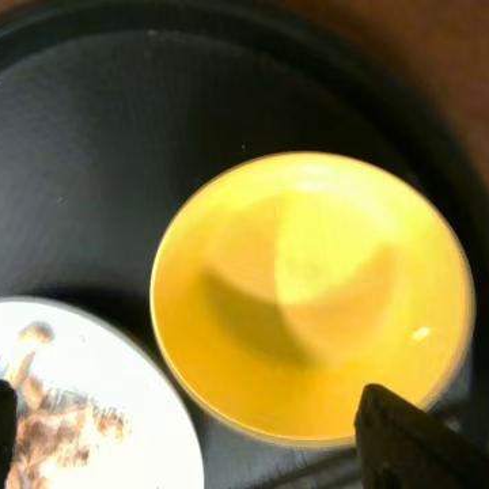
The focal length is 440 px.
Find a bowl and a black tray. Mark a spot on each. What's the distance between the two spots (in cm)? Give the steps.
Bowl: at (313, 290), depth ≈ 21.4 cm
Black tray: at (46, 147), depth ≈ 23.6 cm
Gap in the image plane ≈ 15.5 cm
Depth gap = 23.6 - 21.4 = 2.2 cm
Straight-line distance = √(gap in the image plane² + depth gap²) = √(15.5² + 2.2²) = 15.7 cm
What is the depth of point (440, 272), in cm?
16.7
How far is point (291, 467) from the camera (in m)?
0.242
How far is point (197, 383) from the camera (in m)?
0.196
